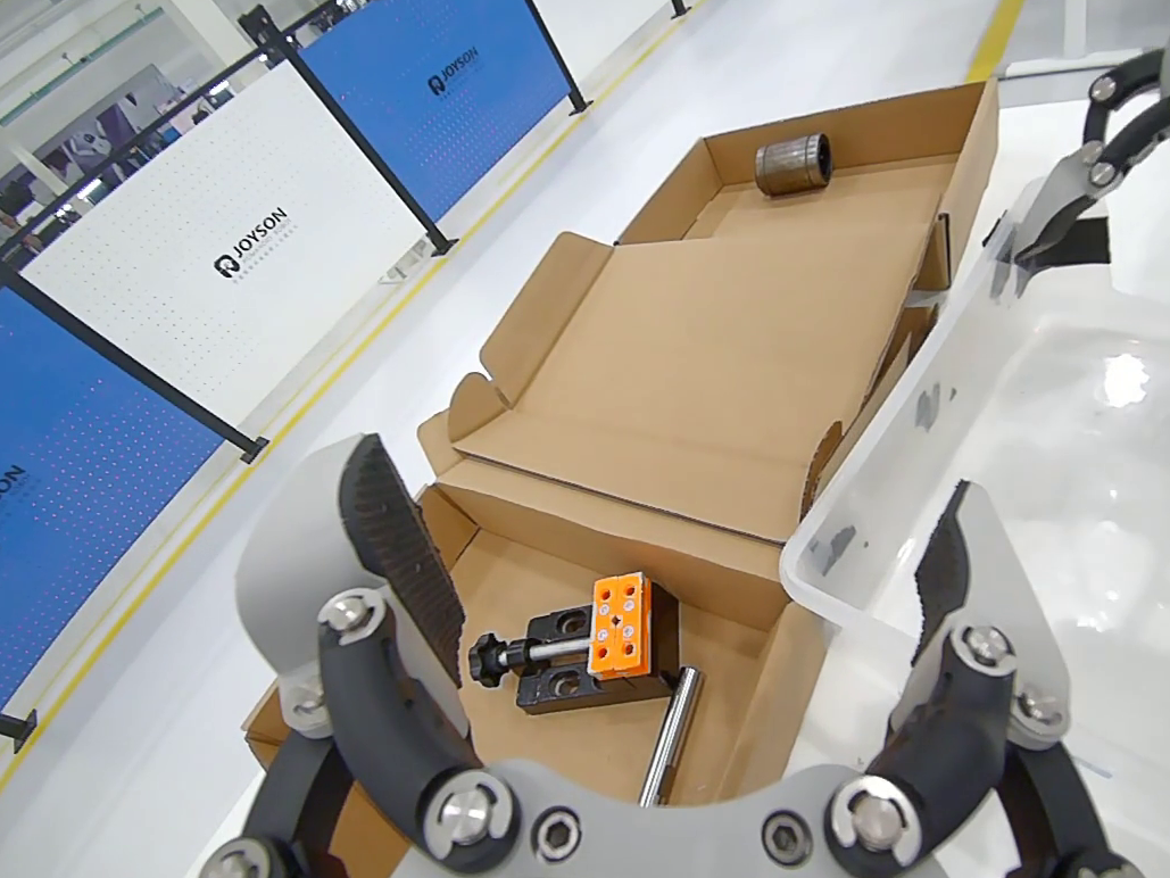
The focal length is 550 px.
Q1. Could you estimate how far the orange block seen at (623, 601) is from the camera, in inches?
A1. roughly 12.3 in

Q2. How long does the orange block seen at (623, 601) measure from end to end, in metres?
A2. roughly 0.056 m

